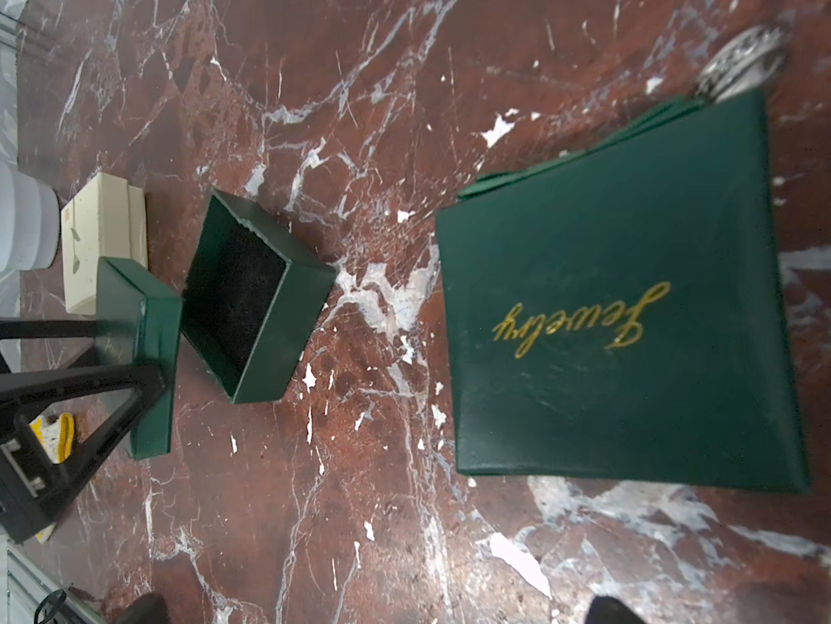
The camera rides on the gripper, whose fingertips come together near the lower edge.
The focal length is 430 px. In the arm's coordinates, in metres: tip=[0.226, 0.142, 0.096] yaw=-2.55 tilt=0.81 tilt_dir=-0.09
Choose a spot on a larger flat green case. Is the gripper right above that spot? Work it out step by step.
Larger flat green case: at (620, 318)
Going straight down, the gripper lands at: (520, 512)
Error right in the image: about 0.040 m
Error up in the image: about 0.063 m
Image right, in the arm's axes = (cos(yaw), sin(yaw)) = (cos(-2.55), sin(-2.55)) = (-0.830, -0.558)
Image up, in the arm's axes = (-sin(yaw), cos(yaw)) = (0.558, -0.830)
Move = error right * image right + error up * image up = 0.040 * (-0.830, -0.558) + 0.063 * (0.558, -0.830) = (0.002, -0.075) m
Target = tip + move = (0.226, 0.142) + (0.002, -0.075) = (0.228, 0.067) m
Distance to move = sqrt(0.002^2 + (-0.075)^2) = 0.075 m
Lined up (within 0.02 m)? 0.075 >= 0.02, so no
